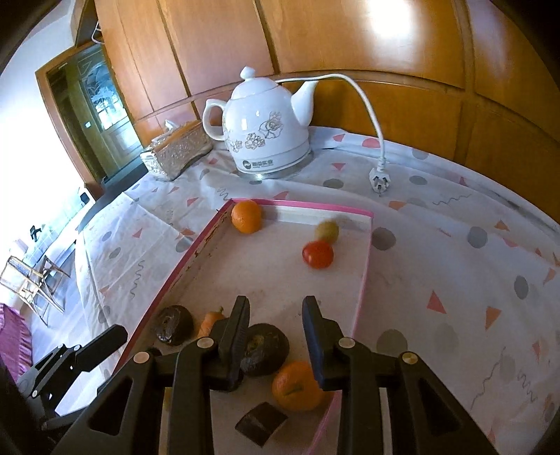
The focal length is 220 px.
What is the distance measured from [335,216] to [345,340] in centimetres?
17.5

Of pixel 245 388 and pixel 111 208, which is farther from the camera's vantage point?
pixel 111 208

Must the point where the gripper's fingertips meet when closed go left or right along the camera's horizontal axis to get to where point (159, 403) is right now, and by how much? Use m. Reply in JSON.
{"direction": "left", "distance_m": 0.043}

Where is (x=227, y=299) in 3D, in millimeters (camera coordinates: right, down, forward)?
(-48, 56, 213)

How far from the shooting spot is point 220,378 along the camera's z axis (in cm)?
6.4

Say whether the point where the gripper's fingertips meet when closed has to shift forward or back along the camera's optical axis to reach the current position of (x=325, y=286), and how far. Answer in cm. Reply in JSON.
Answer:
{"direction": "forward", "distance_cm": 7.0}

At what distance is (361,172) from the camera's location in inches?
12.37

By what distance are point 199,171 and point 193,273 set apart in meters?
0.300

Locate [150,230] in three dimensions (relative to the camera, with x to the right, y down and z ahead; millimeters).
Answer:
(-227, -25, 348)

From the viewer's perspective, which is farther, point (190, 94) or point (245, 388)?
point (190, 94)

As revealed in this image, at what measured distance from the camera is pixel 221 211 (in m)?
0.274

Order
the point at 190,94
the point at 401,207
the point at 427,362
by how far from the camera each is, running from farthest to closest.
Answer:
the point at 190,94, the point at 401,207, the point at 427,362

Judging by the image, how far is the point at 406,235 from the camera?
0.698 ft

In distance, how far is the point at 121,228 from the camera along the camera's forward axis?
393mm

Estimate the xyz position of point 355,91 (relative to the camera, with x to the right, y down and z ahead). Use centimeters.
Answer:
(14.8, -27.9, 30.3)

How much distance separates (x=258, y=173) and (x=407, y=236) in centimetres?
25.8

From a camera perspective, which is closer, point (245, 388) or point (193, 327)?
point (245, 388)

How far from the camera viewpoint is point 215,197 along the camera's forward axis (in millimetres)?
351

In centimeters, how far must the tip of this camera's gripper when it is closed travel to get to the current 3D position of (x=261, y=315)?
7.2

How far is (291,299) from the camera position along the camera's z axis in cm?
19.8

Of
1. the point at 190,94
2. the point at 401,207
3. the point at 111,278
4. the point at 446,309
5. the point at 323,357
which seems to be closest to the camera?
the point at 323,357

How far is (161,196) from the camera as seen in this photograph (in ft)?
1.426

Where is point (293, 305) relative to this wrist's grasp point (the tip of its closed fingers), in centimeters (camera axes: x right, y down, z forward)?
(1.6, 2.0, 6.5)

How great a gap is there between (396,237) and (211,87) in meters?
0.618

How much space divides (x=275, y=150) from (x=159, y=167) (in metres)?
0.312

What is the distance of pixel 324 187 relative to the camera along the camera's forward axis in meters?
0.283

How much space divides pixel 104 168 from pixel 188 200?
3903mm
